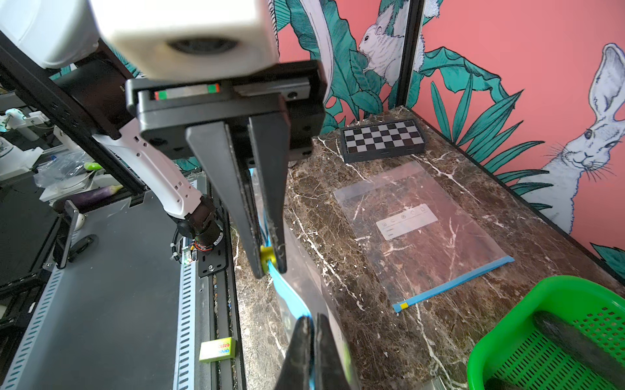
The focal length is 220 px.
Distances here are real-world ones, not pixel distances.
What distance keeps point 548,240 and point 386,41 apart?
662mm

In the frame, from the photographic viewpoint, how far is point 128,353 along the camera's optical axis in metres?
0.452

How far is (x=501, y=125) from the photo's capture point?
54.8cm

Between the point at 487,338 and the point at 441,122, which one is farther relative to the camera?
the point at 441,122

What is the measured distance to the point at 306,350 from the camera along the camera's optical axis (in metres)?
0.073

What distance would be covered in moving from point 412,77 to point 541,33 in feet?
1.205

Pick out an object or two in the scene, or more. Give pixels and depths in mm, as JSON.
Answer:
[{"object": "checkerboard", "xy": [381, 138], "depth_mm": 680}, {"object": "empty bag", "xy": [415, 229], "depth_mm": 525}]

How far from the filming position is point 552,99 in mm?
443

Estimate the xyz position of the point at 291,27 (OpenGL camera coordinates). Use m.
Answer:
(-0.049, 0.443, -0.598)

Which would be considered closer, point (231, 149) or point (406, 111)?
point (231, 149)

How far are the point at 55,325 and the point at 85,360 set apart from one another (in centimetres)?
14.6

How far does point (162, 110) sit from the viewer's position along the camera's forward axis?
0.101 m

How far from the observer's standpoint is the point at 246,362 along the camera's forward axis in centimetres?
41.4

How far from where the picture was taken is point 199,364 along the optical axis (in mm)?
421

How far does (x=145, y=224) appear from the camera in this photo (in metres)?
0.659

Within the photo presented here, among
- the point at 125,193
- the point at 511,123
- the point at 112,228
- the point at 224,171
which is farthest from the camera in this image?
the point at 125,193

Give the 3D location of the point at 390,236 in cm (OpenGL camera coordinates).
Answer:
(19.4, -8.0, -52.5)

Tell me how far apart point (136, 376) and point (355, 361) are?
1.395 feet
